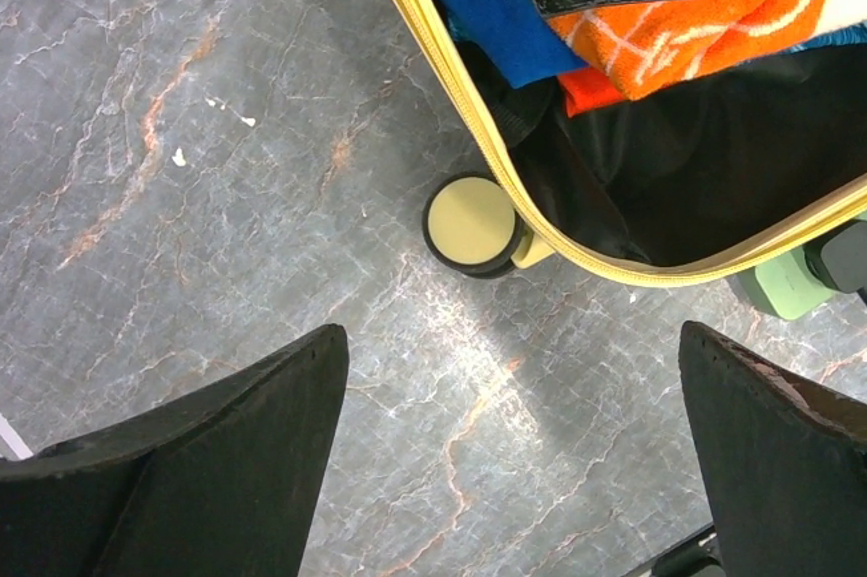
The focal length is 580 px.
Q: Where is the caster wheel at pixel (472,222) left-right relative to the gripper fingers, and how far? (in millimetres)
A: Left by 21 millimetres.
Q: Under 100 millimetres from my fingertips to the green power strip at pixel (785,291)?
A: Nope.
Q: What advance is still needed to bring the fingertips level with the caster wheel at pixel (472,222)? (in millimetres)
A: Around 126 millimetres.
